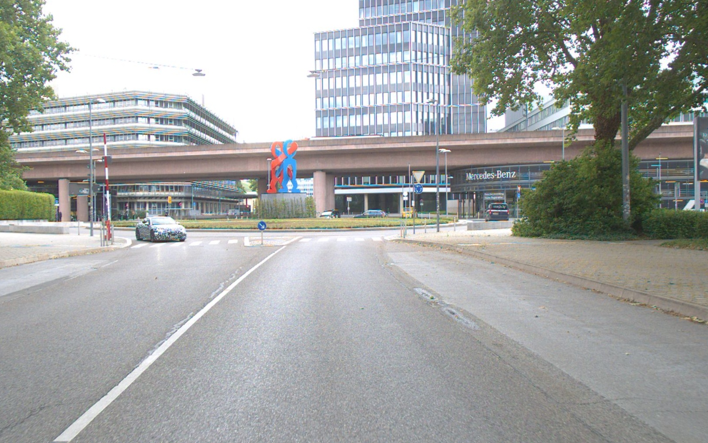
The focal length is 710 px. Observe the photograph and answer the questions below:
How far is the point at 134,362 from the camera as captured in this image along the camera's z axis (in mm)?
7398

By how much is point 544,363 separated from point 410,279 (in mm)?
9662

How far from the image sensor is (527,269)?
18319 millimetres

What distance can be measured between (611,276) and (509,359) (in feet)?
24.1

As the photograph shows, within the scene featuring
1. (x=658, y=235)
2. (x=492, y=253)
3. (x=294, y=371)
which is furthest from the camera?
(x=658, y=235)

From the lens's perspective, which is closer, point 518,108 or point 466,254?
point 466,254

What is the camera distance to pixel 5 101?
116ft

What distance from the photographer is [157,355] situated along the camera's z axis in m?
7.71

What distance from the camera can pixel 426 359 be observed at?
7628mm

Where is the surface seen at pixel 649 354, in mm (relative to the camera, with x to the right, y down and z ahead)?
(3233, 1379, 7811)

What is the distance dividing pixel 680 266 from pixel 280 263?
11.2m

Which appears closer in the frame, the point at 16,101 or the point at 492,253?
the point at 492,253

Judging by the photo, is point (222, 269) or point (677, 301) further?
point (222, 269)

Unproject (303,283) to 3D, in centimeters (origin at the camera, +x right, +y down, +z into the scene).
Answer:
(-111, 130, 1561)

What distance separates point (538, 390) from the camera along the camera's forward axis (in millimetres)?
6373

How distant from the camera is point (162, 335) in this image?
8.88 metres

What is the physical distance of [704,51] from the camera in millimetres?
24100

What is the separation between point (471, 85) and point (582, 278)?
2372 centimetres

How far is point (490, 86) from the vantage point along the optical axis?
39.1 metres

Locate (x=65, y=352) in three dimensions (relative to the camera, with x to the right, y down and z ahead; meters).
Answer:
(-3.27, 1.42, 7.96)

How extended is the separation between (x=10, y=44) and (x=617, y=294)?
2253 cm

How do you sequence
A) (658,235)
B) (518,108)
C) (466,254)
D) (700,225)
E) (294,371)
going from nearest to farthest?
(294,371)
(466,254)
(700,225)
(658,235)
(518,108)

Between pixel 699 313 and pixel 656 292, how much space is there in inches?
59.8
